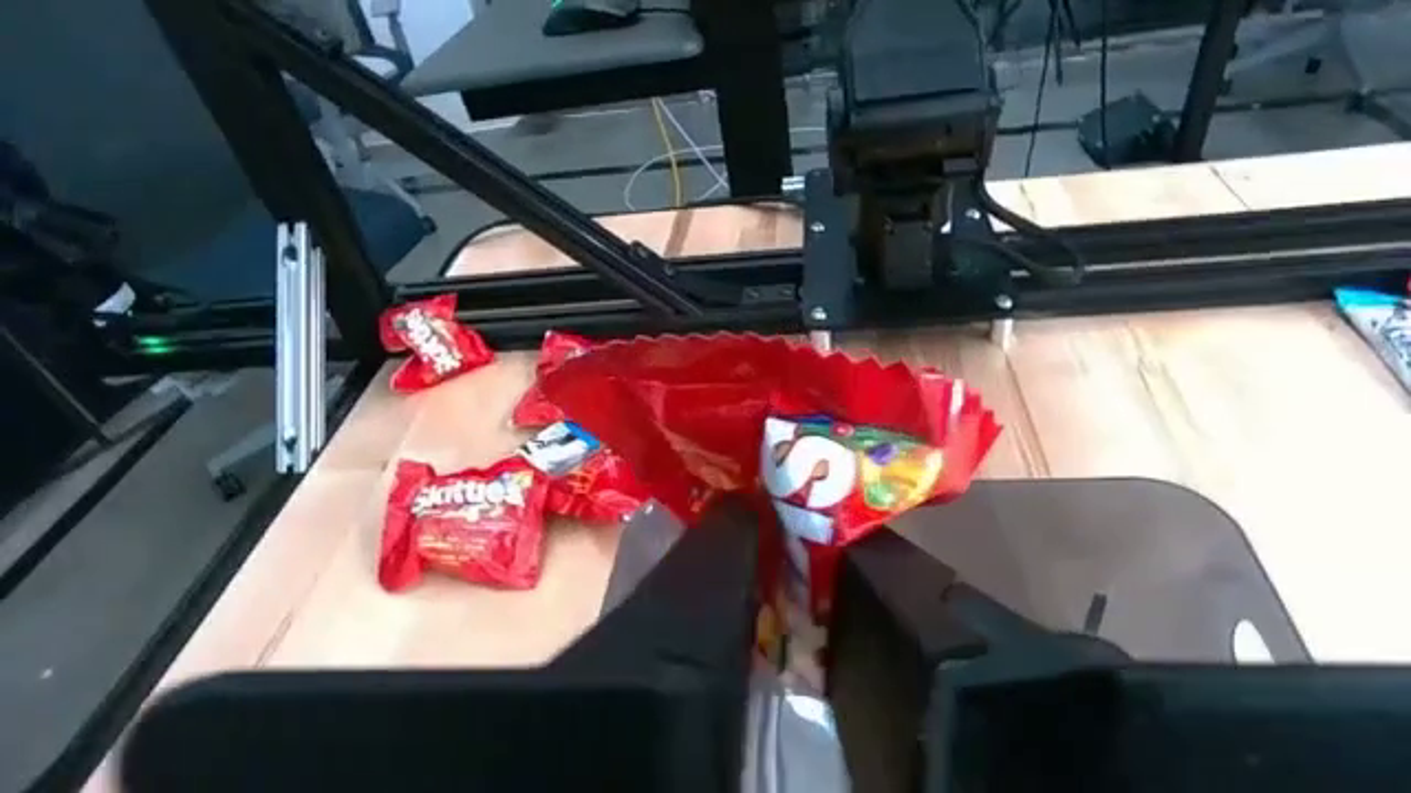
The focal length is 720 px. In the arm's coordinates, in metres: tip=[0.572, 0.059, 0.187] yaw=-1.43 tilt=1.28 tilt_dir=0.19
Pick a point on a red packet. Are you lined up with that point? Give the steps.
Red packet: at (827, 450)
Going straight down, the gripper lands at: (788, 517)
Gap right in the picture ≈ 0.007 m
Gap up in the picture ≈ -0.010 m (measured in the arm's xy plane; from this camera angle, the point appears above the landing spot)
Picture right, in the arm's axes = (cos(yaw), sin(yaw)) = (cos(-1.43), sin(-1.43)) = (0.140, -0.990)
Picture up, in the arm's axes = (-sin(yaw), cos(yaw)) = (0.990, 0.140)
Move = gap right × picture right + gap up × picture up = 0.007 × (0.140, -0.990) + (-0.010) × (0.990, 0.140) = (-0.009, -0.008) m
Target = tip + move = (0.572, 0.059) + (-0.009, -0.008) = (0.563, 0.051) m
Distance to move = √((-0.009)² + (-0.008)²) = 0.012 m
Lined up (within 0.02 m)? 0.012 < 0.02, so yes
